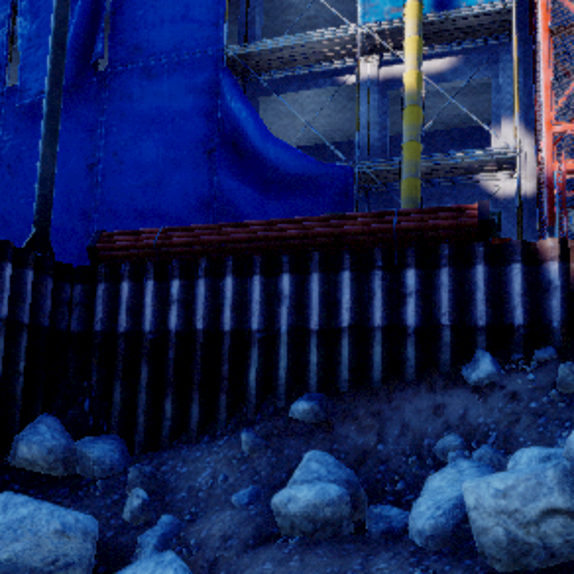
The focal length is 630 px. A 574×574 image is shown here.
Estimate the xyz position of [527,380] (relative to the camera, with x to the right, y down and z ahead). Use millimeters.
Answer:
(3186, 1257, 8328)

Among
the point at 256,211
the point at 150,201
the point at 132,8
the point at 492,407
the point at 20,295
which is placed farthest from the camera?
the point at 132,8

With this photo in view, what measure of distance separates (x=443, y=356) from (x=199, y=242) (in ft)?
15.0

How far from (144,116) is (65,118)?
9.51 feet

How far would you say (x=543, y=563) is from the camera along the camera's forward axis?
14.7 ft

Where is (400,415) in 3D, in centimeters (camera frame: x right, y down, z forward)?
(157, 182, 874)

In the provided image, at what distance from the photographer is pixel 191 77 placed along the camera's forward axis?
19.1 m

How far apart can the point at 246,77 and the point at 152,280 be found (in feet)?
37.4

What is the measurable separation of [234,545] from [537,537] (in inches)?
134

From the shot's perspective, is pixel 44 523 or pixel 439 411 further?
pixel 439 411

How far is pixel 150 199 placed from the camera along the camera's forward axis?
61.2 feet

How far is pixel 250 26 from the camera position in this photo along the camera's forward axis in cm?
2090

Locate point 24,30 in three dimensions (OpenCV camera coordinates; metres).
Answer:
(-8.69, -8.41, 21.19)

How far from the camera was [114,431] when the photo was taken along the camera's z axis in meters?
10.6

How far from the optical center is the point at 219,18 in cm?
1917

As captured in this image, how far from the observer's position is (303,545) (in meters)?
6.22

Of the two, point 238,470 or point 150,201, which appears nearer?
point 238,470

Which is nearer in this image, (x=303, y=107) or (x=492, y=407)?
(x=492, y=407)

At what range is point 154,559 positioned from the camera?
5.76m

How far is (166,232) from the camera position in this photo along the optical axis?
1145 centimetres

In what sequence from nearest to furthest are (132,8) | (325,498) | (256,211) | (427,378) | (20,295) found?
(325,498) → (427,378) → (20,295) → (256,211) → (132,8)

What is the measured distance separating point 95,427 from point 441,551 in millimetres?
6923

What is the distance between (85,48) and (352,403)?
53.3ft
